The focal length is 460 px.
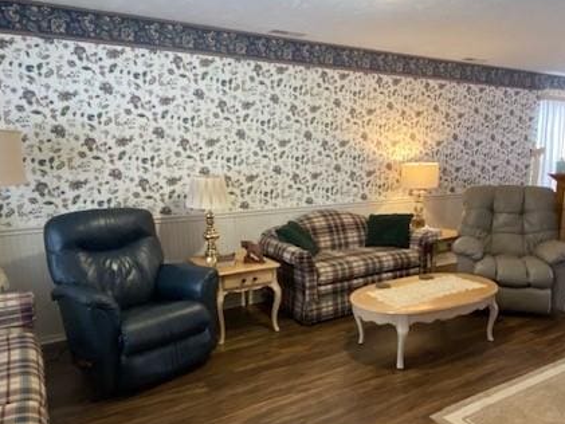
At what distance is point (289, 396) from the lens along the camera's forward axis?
2.76 metres

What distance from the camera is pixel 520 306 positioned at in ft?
12.3

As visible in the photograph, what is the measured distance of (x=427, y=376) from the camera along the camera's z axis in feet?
9.43

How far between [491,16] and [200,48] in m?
2.33

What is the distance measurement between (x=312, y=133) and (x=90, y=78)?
77.1 inches

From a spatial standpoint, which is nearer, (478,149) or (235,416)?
(235,416)

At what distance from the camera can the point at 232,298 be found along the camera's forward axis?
175 inches

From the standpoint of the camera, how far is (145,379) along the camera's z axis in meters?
2.88

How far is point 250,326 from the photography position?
392cm

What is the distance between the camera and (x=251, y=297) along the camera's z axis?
4.48 metres

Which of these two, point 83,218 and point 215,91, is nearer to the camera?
point 83,218

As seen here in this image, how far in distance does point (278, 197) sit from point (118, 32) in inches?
73.6

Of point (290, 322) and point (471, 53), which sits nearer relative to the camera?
point (290, 322)

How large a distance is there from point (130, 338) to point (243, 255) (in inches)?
52.6

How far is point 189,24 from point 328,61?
1.35m

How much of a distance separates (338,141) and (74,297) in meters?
2.93

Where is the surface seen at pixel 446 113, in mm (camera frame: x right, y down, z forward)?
(1968, -1178, 5432)

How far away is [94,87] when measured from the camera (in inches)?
147

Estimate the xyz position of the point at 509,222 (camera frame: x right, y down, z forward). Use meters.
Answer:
(2.18, 0.09, 4.22)

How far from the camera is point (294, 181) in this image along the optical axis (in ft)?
15.1

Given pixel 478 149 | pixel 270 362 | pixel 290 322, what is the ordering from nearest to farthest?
pixel 270 362 → pixel 290 322 → pixel 478 149

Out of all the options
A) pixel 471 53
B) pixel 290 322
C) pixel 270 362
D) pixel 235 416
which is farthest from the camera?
pixel 471 53

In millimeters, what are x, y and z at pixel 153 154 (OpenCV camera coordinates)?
(-1041, -458, 3974)
